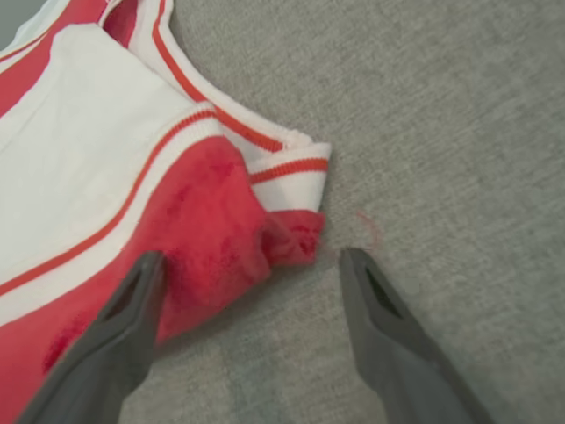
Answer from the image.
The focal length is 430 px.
**Question:** How far into the scene is point (393,117), counting from the camera in centimetres?
**Answer:** 11.2

**Question:** How far into the scene is point (181,272), counting from the camera in centimetres?
**Answer:** 10.3

**Question:** How far into the scene is point (390,377), counting from the camera in centimetres?
**Answer:** 7.7

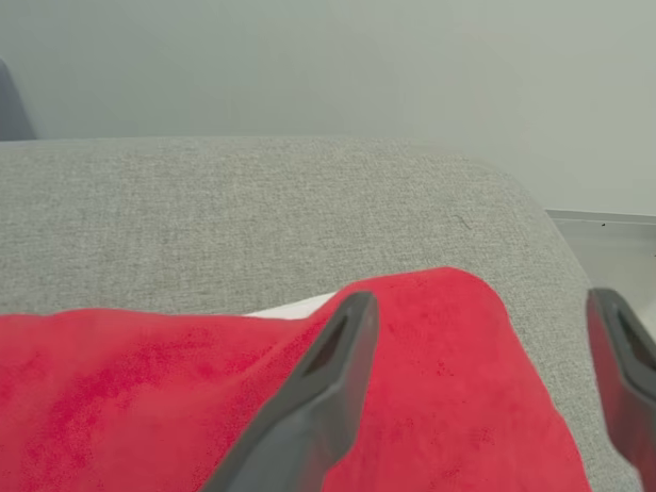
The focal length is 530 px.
**Question:** How far into the scene is point (94,381), counting from the camera in centimetres?
**Answer:** 15.3

**Question:** How far into the scene is point (278,9), counting from the camera in centimetres?
**Answer:** 53.3

**Question:** How far into the scene is point (469,201), counting from the camera in centimetres?
**Answer:** 31.9

